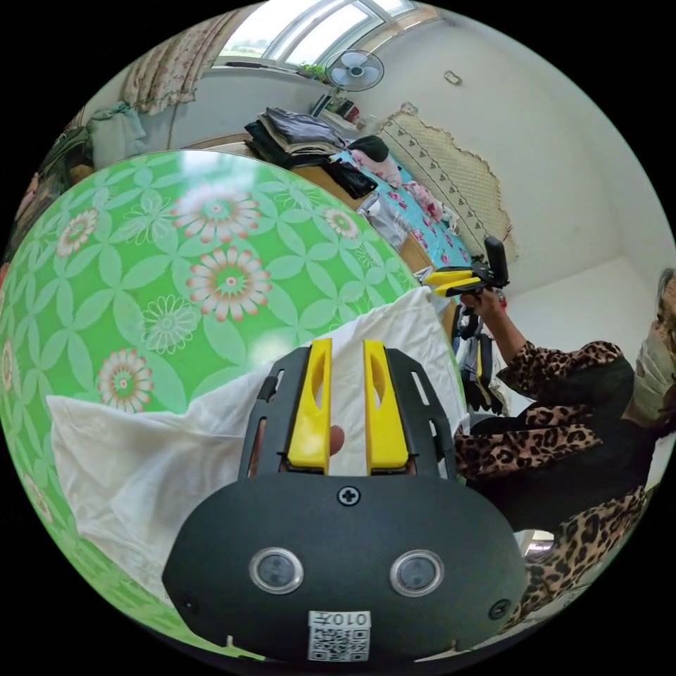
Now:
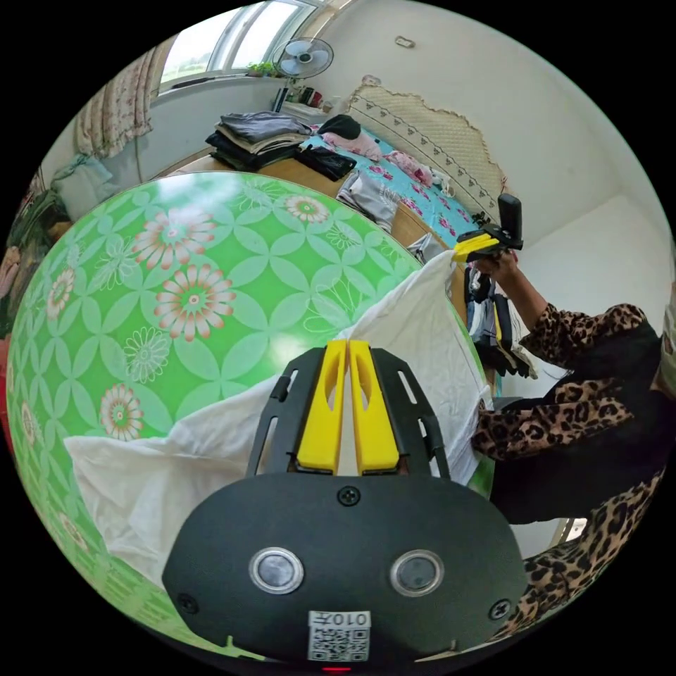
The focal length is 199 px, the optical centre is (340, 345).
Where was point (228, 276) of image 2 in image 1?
[267, 267]
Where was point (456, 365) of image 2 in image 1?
[444, 390]
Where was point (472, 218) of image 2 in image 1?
[471, 259]
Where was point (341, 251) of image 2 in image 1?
[366, 269]
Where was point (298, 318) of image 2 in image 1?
[325, 322]
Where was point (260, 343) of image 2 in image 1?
[288, 337]
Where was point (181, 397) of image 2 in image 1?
[201, 375]
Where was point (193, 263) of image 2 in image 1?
[235, 245]
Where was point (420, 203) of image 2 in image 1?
[426, 237]
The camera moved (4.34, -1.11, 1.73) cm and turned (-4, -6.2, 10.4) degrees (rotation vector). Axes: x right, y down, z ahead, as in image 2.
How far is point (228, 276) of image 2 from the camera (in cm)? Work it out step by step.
Match in image 1: (267, 267)
Lens distortion: too large to triangulate
Depth ≈ 17.7 cm
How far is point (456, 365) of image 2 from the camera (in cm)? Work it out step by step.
Match in image 1: (444, 390)
Lens distortion: too large to triangulate
Depth ≈ 28.4 cm
